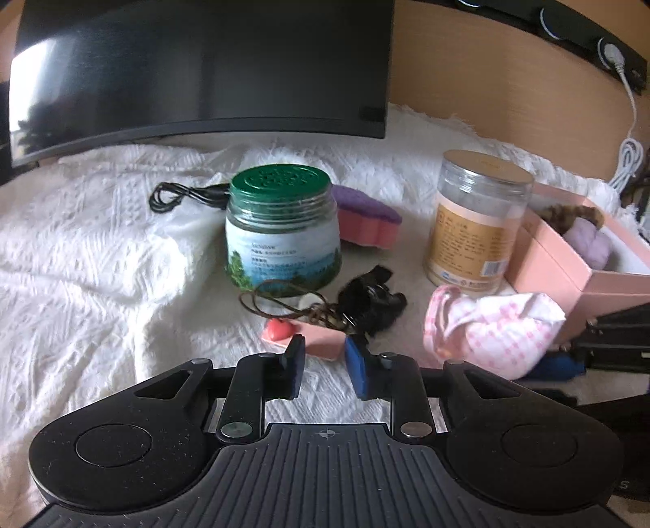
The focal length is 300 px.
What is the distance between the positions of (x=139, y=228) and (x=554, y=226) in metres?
0.440

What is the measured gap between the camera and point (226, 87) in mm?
303

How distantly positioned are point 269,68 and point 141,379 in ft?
1.074

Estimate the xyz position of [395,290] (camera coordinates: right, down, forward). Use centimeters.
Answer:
(5.3, 1.6, 23.0)

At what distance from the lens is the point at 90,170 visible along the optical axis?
311 mm

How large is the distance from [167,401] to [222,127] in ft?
1.165

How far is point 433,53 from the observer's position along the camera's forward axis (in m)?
0.350

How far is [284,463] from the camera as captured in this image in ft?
0.168

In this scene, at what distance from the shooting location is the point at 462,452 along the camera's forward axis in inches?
2.01

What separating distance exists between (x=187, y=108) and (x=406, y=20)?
343 mm

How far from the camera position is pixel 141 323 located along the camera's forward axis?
170 mm

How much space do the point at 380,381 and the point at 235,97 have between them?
0.349 metres

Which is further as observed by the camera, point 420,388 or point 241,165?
point 241,165

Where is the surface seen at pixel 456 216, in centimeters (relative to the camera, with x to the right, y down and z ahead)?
(9.2, -3.9, 20.1)

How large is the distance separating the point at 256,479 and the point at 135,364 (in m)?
0.149

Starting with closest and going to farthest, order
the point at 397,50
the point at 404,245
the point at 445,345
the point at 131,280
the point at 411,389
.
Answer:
1. the point at 411,389
2. the point at 445,345
3. the point at 131,280
4. the point at 404,245
5. the point at 397,50

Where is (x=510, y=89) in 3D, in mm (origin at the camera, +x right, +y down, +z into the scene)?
(278, -274, 336)

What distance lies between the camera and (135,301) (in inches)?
7.67

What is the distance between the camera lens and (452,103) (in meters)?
0.388

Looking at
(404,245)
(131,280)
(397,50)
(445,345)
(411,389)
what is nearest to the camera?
(411,389)

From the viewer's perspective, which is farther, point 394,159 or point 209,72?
point 394,159

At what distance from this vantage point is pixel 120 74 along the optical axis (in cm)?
28.9

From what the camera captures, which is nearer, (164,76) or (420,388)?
(420,388)
